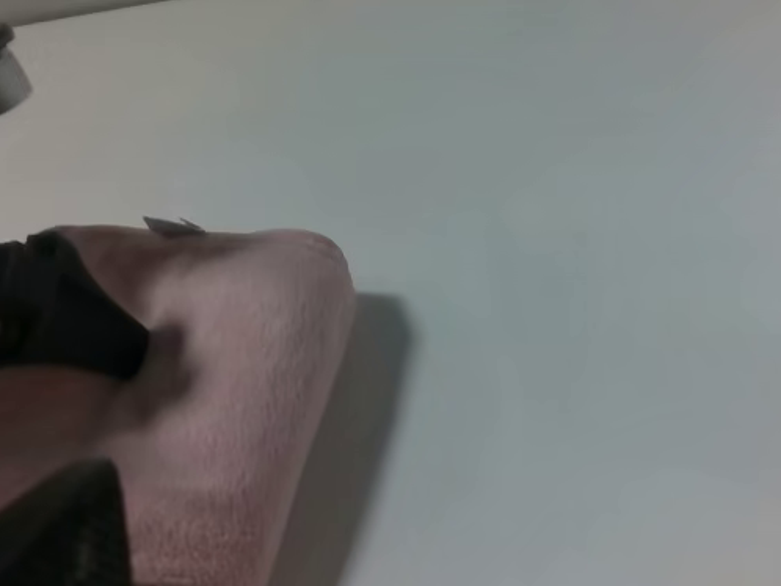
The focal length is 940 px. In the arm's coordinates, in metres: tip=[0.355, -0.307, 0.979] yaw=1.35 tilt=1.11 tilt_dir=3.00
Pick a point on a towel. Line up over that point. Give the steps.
Towel: at (223, 415)
Where the gripper would land: below the picture
Error right in the picture ≈ -0.119 m
Error up in the picture ≈ 0.138 m
Picture right, in the arm's axes = (cos(yaw), sin(yaw)) = (cos(1.35), sin(1.35)) = (0.219, 0.976)
Picture up, in the arm's axes = (-sin(yaw), cos(yaw)) = (-0.976, 0.219)
Move = error right × picture right + error up × picture up = -0.119 × (0.219, 0.976) + 0.138 × (-0.976, 0.219) = (-0.161, -0.086) m
Target = tip + move = (0.355, -0.307) + (-0.161, -0.086) = (0.194, -0.393) m
Distance to move = √((-0.161)² + (-0.086)²) = 0.183 m
Lined up before the move (within 0.02 m)? 0.183 ≥ 0.02, so no
